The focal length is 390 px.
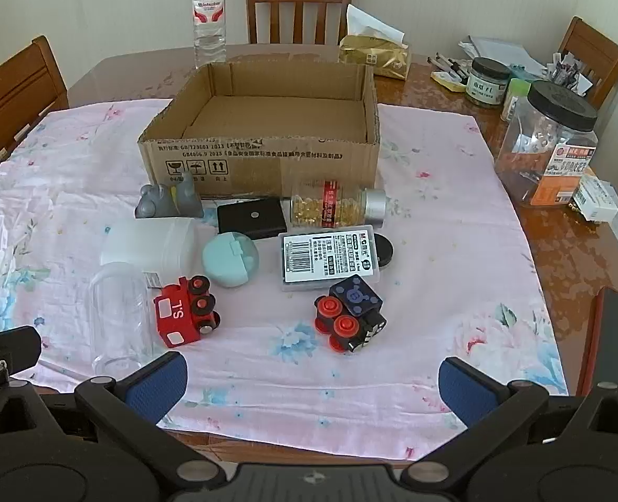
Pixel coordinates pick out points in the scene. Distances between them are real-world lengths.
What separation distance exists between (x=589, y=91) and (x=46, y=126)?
1.583m

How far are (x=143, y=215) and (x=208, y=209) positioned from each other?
74 millimetres

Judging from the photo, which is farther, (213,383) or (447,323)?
(447,323)

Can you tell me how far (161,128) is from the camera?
423mm

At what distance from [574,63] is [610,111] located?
0.906 metres

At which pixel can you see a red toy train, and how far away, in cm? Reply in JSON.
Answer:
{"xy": [186, 312], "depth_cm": 29.7}

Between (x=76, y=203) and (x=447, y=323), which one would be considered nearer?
(x=447, y=323)

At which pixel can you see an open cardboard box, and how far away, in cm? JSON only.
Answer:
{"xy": [264, 138], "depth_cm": 36.8}

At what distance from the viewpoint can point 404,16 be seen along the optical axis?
1270 millimetres

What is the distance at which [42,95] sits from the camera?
2.127 ft

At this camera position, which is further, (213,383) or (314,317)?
(314,317)

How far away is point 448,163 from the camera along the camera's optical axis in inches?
19.24

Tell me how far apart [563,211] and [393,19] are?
1.187 meters

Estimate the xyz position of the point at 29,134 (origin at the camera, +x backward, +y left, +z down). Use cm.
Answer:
(-55.2, 50.5, -21.7)

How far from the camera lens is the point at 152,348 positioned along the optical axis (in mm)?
302

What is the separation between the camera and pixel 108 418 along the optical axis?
0.222 ft

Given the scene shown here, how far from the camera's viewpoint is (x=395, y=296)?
1.128ft

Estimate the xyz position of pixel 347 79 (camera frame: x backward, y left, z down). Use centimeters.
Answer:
(-55.4, -5.7, -26.2)

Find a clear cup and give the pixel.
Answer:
[120,322]

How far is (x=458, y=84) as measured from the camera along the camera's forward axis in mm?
653
